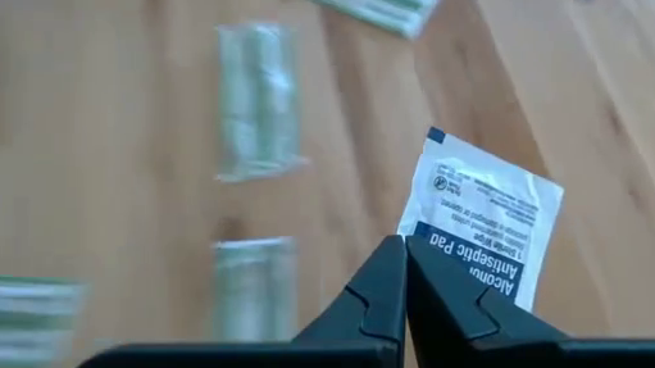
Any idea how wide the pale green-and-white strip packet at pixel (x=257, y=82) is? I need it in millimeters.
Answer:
43 millimeters
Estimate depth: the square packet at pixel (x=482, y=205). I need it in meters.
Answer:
0.193 meters
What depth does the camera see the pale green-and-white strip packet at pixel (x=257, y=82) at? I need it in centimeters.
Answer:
22.5 centimeters
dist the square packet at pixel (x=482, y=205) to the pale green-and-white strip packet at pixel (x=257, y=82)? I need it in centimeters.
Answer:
13.4 centimeters
